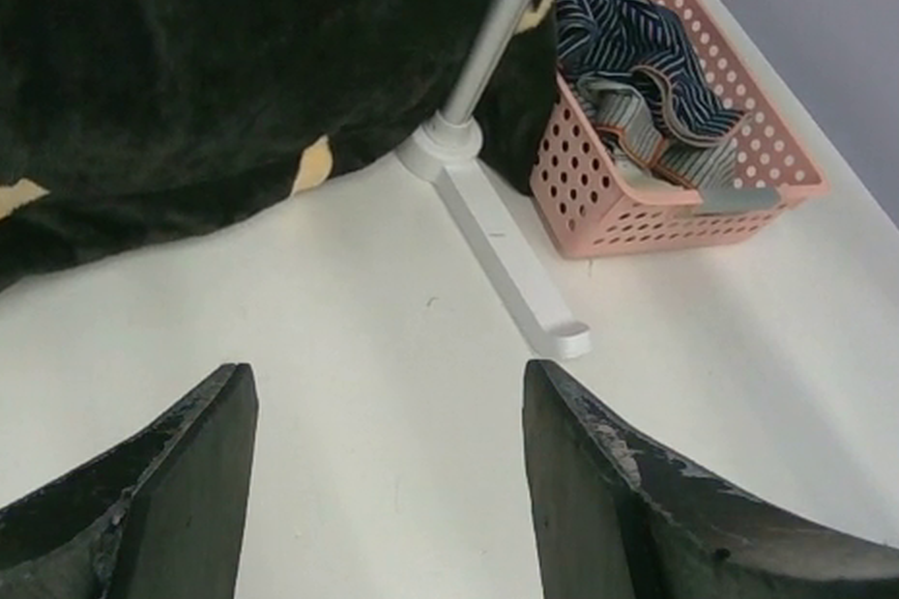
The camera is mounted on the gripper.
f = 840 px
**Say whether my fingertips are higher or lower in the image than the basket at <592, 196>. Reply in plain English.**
In the image, the fingertips appear lower than the basket at <592, 196>.

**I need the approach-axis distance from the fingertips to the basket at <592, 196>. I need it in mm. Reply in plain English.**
The gripper's remaining advance to be level with the basket at <592, 196> is 313 mm.

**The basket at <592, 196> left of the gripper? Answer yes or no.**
No.

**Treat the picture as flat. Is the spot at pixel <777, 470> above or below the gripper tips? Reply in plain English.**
In the picture, the spot at pixel <777, 470> is below the gripper tips.

